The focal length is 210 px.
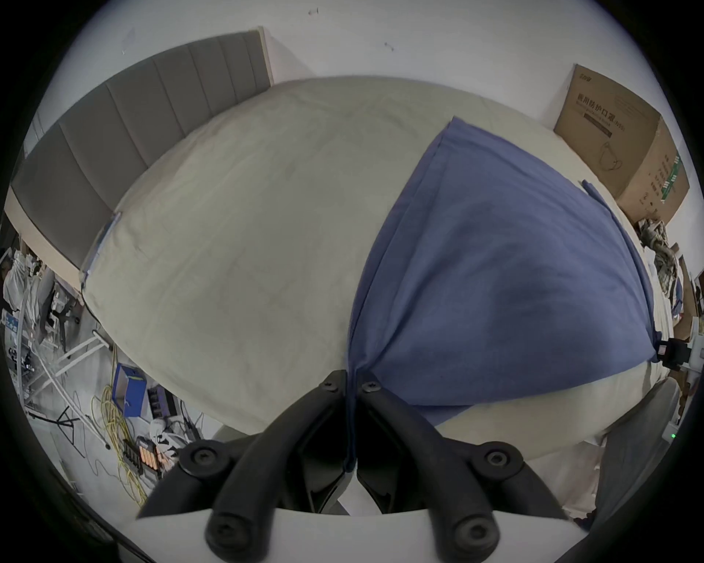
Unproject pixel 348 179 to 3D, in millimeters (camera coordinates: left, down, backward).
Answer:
(4, -117, -217)

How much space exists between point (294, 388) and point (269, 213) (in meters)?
0.167

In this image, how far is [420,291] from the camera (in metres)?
0.164

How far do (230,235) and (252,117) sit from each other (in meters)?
0.436

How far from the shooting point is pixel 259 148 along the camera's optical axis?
273 millimetres

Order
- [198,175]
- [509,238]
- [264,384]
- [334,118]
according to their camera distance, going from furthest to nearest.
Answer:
1. [334,118]
2. [198,175]
3. [509,238]
4. [264,384]

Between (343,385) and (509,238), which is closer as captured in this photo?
(343,385)

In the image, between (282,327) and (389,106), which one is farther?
(389,106)

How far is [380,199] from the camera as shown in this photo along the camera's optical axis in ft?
0.660

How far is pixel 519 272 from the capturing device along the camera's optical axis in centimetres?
17.0

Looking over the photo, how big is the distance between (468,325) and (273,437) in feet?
0.519

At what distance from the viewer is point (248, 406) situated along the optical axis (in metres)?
0.128

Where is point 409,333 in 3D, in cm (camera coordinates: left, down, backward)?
(-4.3, 3.9, -15.0)

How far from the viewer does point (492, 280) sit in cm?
16.9

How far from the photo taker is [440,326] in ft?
0.502

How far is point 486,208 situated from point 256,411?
0.998 ft

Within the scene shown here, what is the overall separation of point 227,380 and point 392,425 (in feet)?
0.454

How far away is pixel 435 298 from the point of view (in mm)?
162

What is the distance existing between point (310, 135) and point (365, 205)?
0.201m

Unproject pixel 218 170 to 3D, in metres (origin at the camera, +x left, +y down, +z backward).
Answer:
(0.213, -0.178, -0.254)

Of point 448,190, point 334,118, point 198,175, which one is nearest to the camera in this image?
point 448,190

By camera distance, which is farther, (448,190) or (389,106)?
(389,106)

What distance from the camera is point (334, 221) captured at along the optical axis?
189mm
